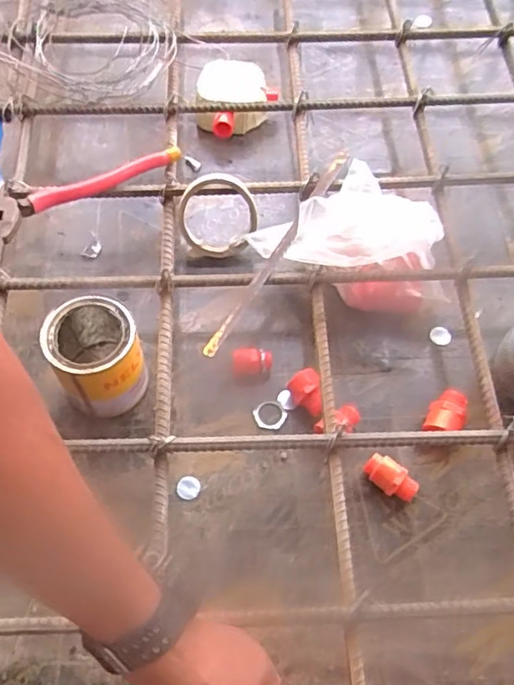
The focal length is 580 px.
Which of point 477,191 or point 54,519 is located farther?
point 477,191

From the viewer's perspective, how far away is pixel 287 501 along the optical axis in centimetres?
54.3

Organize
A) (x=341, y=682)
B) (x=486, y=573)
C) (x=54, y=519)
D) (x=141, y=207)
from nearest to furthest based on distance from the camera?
(x=54, y=519), (x=341, y=682), (x=486, y=573), (x=141, y=207)

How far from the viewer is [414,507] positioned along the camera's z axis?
21.33 inches

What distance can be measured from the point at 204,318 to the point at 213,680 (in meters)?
0.388

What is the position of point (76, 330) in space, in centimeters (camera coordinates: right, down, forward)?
(-18.1, -1.2, 57.4)

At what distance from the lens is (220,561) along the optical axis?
51.9 cm

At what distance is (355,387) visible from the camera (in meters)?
0.609

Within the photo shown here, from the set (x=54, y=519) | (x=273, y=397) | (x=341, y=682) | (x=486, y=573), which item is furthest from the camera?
(x=273, y=397)

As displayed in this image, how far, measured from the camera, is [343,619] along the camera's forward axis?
439mm

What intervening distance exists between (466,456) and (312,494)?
0.157 metres

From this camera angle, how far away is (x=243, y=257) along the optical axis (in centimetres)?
68.6

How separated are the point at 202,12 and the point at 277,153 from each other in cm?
37.6

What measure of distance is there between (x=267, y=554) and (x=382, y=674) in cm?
13.4

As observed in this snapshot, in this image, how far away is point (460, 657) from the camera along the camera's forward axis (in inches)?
18.92

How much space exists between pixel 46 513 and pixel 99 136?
2.071 ft

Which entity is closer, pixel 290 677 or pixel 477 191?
pixel 290 677

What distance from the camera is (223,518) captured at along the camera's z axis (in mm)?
536

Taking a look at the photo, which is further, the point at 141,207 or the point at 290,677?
the point at 141,207

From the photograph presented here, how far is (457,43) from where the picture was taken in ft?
2.942

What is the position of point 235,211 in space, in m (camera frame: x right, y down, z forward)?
(-0.027, -0.160, 0.720)

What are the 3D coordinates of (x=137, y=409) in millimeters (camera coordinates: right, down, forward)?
(-121, 68, 581)

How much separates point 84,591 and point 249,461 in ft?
0.861
